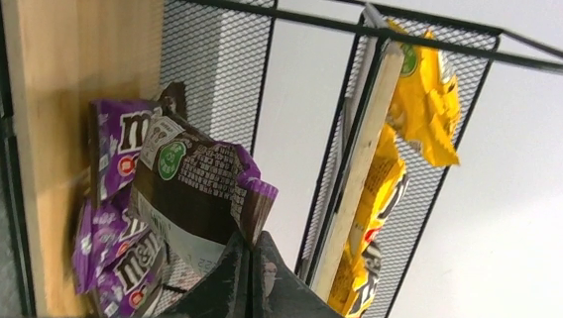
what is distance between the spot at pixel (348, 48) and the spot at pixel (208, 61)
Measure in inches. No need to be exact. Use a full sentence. The segment joining the spot at pixel (348, 48) and the spot at pixel (208, 61) has a length of 7 in.
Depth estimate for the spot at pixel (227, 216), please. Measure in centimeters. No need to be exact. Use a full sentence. Measured from the camera, the spot at pixel (227, 216) is 15 cm away.
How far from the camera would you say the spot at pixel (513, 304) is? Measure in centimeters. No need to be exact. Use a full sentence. The spot at pixel (513, 304) is at a depth of 67 cm.
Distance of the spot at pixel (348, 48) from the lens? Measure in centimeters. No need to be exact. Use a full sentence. From the lens, the spot at pixel (348, 48) is about 56 cm away.
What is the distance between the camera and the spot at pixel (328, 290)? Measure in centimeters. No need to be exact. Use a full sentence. The camera sees the spot at pixel (328, 290) at a depth of 20 cm.
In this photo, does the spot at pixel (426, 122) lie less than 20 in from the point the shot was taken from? Yep
